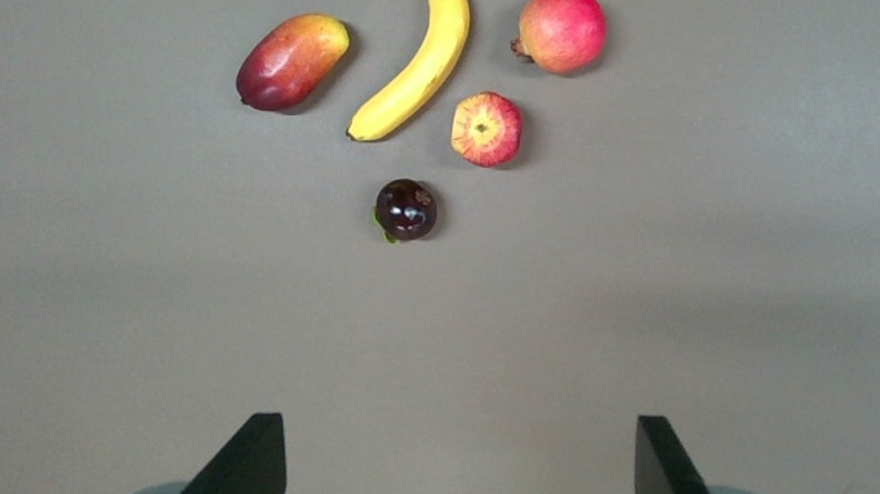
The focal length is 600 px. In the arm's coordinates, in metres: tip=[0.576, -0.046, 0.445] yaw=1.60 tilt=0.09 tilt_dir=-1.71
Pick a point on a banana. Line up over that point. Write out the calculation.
Banana: at (419, 82)
Going straight down, the gripper lands at: (528, 249)
Error right in the picture ≈ -0.099 m
Error up in the picture ≈ 0.165 m
Picture right, in the arm's axes = (cos(yaw), sin(yaw)) = (cos(1.60), sin(1.60)) = (-0.029, 1.000)
Picture up, in the arm's axes = (-sin(yaw), cos(yaw)) = (-1.000, -0.029)
Move = error right * picture right + error up * picture up = -0.099 * (-0.029, 1.000) + 0.165 * (-1.000, -0.029) = (-0.162, -0.104) m
Goal = tip + move = (0.576, -0.046) + (-0.162, -0.104) = (0.414, -0.150) m
Length of the move = sqrt((-0.162)^2 + (-0.104)^2) = 0.193 m
Lined up before the move (within 0.02 m)? 0.193 >= 0.02, so no
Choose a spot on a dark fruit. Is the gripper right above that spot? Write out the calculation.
Dark fruit: at (405, 213)
Going straight down, the gripper lands at: (528, 249)
Error right in the picture ≈ -0.114 m
Error up in the picture ≈ 0.042 m
Picture right, in the arm's axes = (cos(yaw), sin(yaw)) = (cos(1.60), sin(1.60)) = (-0.029, 1.000)
Picture up, in the arm's axes = (-sin(yaw), cos(yaw)) = (-1.000, -0.029)
Move = error right * picture right + error up * picture up = -0.114 * (-0.029, 1.000) + 0.042 * (-1.000, -0.029) = (-0.039, -0.115) m
Goal = tip + move = (0.576, -0.046) + (-0.039, -0.115) = (0.537, -0.161) m
Length of the move = sqrt((-0.039)^2 + (-0.115)^2) = 0.121 m
Lined up (within 0.02 m)? 0.121 >= 0.02, so no
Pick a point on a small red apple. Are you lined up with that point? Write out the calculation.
Small red apple: at (486, 125)
Going straight down, the gripper lands at: (528, 249)
Error right in the picture ≈ -0.033 m
Error up in the picture ≈ 0.121 m
Picture right, in the arm's axes = (cos(yaw), sin(yaw)) = (cos(1.60), sin(1.60)) = (-0.029, 1.000)
Picture up, in the arm's axes = (-sin(yaw), cos(yaw)) = (-1.000, -0.029)
Move = error right * picture right + error up * picture up = -0.033 * (-0.029, 1.000) + 0.121 * (-1.000, -0.029) = (-0.120, -0.037) m
Goal = tip + move = (0.576, -0.046) + (-0.120, -0.037) = (0.456, -0.083) m
Length of the move = sqrt((-0.120)^2 + (-0.037)^2) = 0.126 m
Lined up (within 0.02 m)? 0.126 >= 0.02, so no
